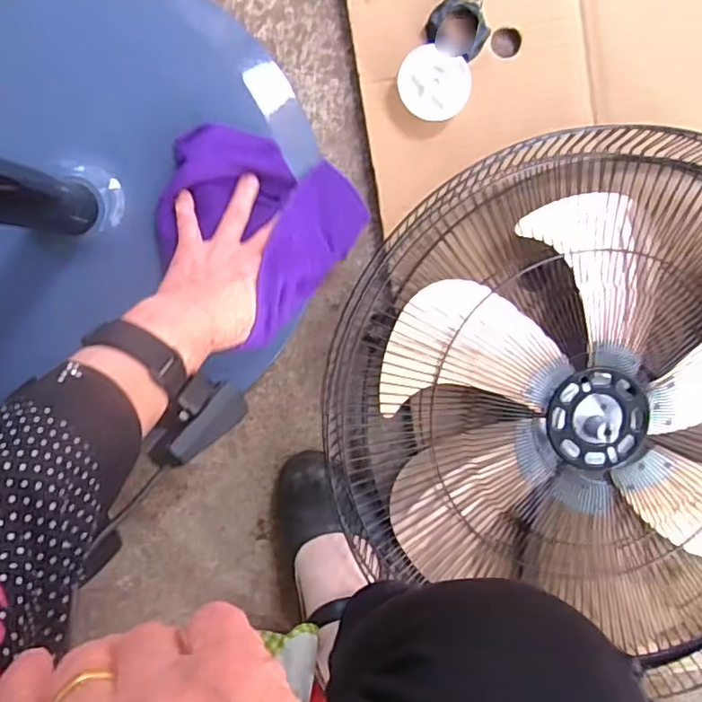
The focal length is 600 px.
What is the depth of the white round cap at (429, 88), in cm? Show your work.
Edges: (433, 43), (433, 122)
Physical size ~ 6.9 cm
Apparent size = 122 - 43 = 79 px
Distance = focal length * physical size / apparent size = 600 * 6.9 / 79 = 52.4 cm
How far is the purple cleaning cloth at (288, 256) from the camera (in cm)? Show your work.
Edges: (174, 143), (317, 287)
Physical size ~ 16.9 cm
Apparent size = sqrt((317 - 174)**2 + (287 - 143)**2) = 203 px
Distance = focal length * physical size / apparent size = 600 * 16.9 / 203 = 50.0 cm
